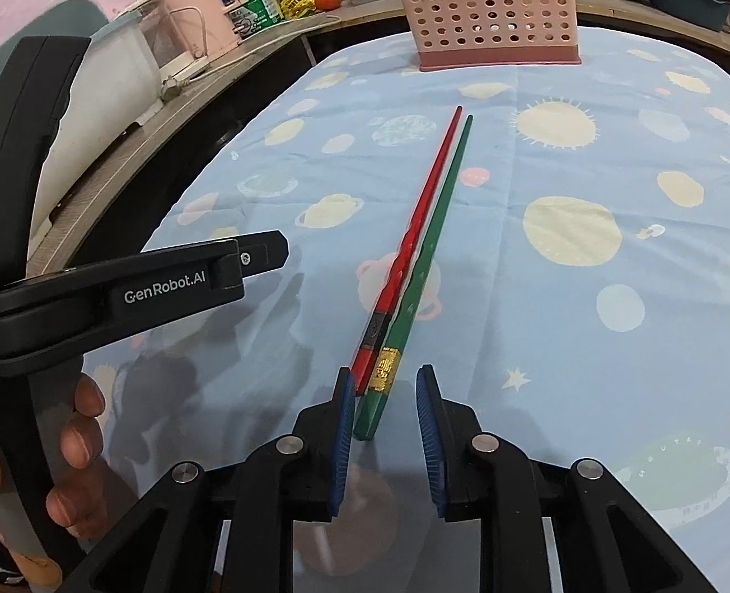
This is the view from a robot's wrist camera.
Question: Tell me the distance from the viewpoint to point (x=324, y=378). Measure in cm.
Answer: Roughly 15.3 cm.

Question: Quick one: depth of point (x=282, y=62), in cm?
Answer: Somewhere near 57.3 cm.

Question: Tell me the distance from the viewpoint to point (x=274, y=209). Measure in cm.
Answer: It's about 24.3 cm away.

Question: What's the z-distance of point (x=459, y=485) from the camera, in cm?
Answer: Somewhere near 6.6 cm.

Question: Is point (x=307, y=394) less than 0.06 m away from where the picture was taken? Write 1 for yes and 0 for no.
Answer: 0

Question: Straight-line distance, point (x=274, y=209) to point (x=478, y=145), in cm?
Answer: Estimated: 15.3 cm.

